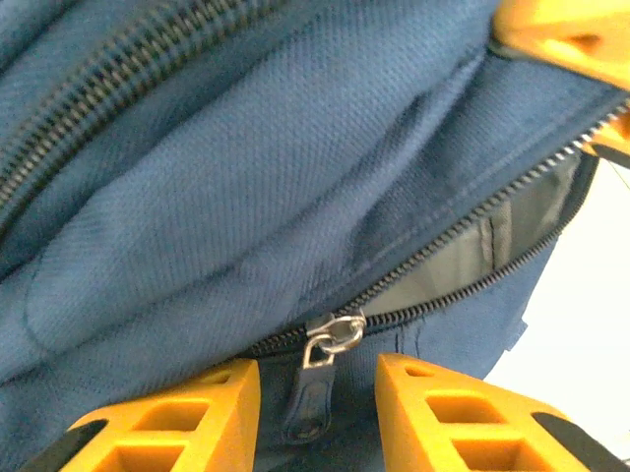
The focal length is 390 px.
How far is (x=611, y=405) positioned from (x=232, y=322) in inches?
12.18

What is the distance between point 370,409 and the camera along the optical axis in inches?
4.13

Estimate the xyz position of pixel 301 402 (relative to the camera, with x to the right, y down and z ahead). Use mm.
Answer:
(-2, 41, 94)

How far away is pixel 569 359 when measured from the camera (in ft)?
0.87

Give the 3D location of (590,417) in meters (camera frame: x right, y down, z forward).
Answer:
(0.187, 0.122, 0.257)

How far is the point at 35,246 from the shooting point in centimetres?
6.3

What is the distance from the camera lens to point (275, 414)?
96 millimetres

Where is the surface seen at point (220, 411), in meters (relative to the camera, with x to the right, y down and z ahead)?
(-0.016, 0.031, 0.067)

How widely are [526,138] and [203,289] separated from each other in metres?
0.06

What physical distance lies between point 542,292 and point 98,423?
11.39 inches

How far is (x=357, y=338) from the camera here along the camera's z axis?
90mm

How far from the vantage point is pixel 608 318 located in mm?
277

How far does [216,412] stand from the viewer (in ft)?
0.22

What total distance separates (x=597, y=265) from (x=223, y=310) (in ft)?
1.04

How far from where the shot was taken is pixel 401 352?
102mm

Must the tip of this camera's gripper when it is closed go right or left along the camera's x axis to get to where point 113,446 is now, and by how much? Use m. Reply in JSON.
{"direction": "left", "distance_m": 0.032}

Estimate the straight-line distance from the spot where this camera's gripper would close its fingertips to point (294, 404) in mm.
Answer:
9

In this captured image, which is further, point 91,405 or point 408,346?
point 408,346

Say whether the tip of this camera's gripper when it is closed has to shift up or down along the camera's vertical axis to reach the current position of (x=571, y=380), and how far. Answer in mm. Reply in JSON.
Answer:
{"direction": "down", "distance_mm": 64}

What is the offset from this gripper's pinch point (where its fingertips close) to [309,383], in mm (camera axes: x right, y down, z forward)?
(-2, 1, 0)

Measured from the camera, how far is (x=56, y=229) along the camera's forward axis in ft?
0.20

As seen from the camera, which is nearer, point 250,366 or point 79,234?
point 79,234

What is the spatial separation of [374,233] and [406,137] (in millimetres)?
19

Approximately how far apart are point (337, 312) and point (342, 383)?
0.03 meters
